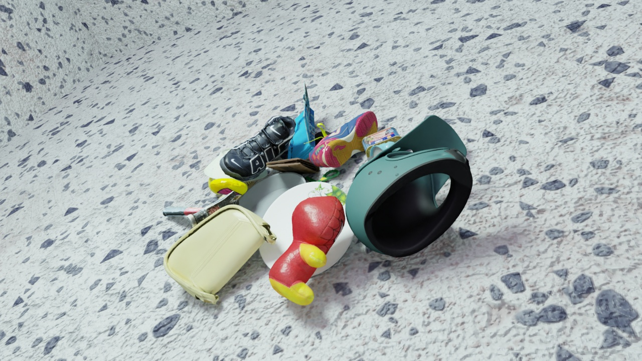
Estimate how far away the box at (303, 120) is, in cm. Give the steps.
Edges: (305, 86), (287, 158)
Actual size ~ 21.3 cm
Size in pixels = sqrt((305 - 287)**2 + (158 - 86)**2) = 74 px
Focal length ~ 460 px
Distance = focal length * actual size / size in pixels = 460 * 21.3 / 74 = 132.4 cm
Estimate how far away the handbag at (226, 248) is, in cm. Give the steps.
Edges: (254, 213), (182, 288)
Actual size ~ 22.8 cm
Size in pixels = sqrt((254 - 182)**2 + (288 - 213)**2) = 104 px
Distance = focal length * actual size / size in pixels = 460 * 22.8 / 104 = 100.8 cm
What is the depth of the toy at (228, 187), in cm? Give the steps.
Edges: (208, 185), (247, 186)
Actual size ~ 10.0 cm
Size in pixels = sqrt((247 - 208)**2 + (186 - 185)**2) = 39 px
Distance = focal length * actual size / size in pixels = 460 * 10.0 / 39 = 117.9 cm
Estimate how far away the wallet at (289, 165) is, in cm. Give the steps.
Edges: (266, 163), (319, 169)
Actual size ~ 13.7 cm
Size in pixels = sqrt((319 - 266)**2 + (169 - 163)**2) = 53 px
Distance = focal length * actual size / size in pixels = 460 * 13.7 / 53 = 118.9 cm
